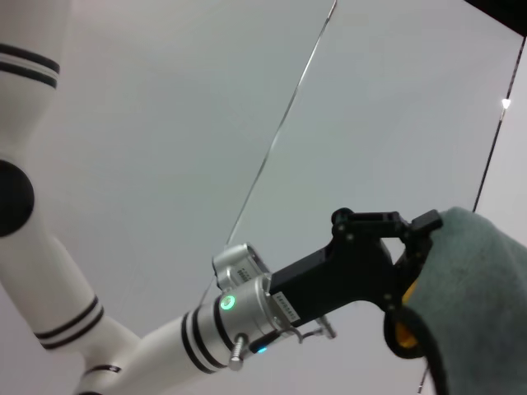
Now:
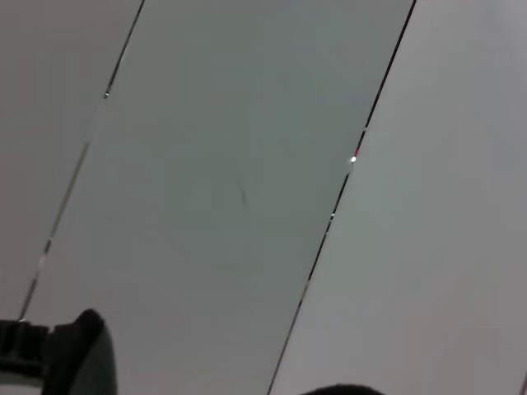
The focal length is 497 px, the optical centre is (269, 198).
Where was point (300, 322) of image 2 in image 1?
out of view
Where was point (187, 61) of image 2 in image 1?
[309, 173]
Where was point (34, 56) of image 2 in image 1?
[194, 166]
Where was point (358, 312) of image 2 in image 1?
out of view
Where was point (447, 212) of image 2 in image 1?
out of view
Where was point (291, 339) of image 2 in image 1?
out of view
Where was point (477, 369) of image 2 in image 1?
out of view
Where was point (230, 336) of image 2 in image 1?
out of view
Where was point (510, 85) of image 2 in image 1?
out of view
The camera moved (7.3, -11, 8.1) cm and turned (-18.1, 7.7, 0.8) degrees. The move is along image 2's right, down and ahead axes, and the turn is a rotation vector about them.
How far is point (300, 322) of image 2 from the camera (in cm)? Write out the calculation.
In image 1: out of view, so can't triangulate
Estimated depth: about 83.7 cm
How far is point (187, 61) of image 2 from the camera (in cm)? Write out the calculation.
In image 1: (309, 173)
Lens distortion: small
With the camera's turn undone = (309, 173) rotated by (18.1, -7.7, -0.8) degrees = (240, 7)
Shift in y = 7 - 61 = -54 px
Pixels from centre = 7 - 198 = -191 px
Depth = (focal length * move down - pixels from centre * move ahead) / shift = (497 * (-11) - (-191) * 8.1) / (-54) = (-5467 - (-1547.1)) / (-54) = -3919.9 / (-54) = 72.6 cm
